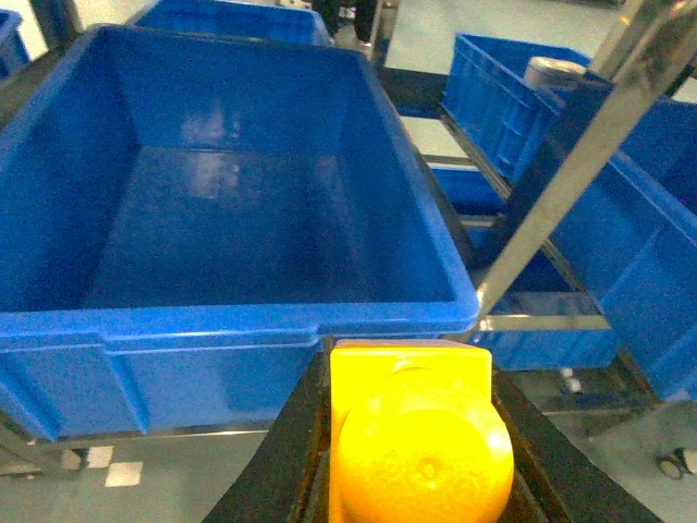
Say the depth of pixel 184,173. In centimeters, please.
64.2 cm
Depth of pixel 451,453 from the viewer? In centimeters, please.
6.6 cm
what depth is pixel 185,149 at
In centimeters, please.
68.5 cm
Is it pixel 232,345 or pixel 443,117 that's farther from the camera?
pixel 443,117
